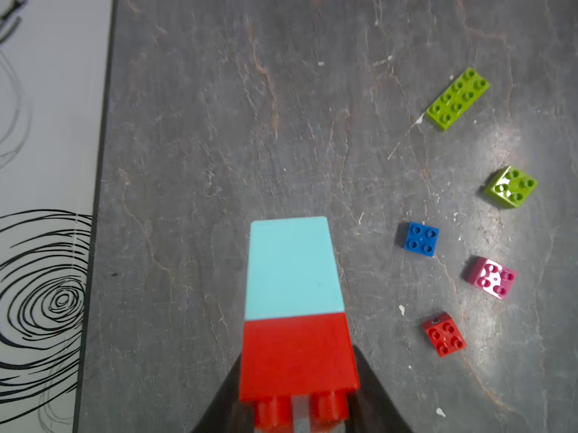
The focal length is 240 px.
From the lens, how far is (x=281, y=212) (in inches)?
13.58

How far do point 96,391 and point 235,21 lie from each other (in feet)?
2.042

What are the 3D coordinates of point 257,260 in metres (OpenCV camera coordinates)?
(-0.011, 0.015, 0.087)

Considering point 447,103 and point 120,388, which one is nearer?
point 447,103

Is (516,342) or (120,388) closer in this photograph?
(516,342)

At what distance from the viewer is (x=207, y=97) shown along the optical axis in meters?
0.388

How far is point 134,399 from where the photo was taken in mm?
411

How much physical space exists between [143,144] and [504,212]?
52.6 cm

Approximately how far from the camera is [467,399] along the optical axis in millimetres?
268

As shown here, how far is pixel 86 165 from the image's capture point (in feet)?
1.534

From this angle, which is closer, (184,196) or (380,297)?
(380,297)

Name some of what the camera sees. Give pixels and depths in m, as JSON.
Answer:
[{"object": "light blue block", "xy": [292, 270], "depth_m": 0.084}]

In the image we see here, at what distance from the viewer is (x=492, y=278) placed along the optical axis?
0.249 meters

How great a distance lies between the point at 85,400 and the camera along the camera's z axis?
17.45 inches

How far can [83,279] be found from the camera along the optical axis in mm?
477

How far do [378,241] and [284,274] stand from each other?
9.85 inches

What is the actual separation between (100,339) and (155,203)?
247 mm

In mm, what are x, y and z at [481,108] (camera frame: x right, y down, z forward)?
(226, -119, 274)
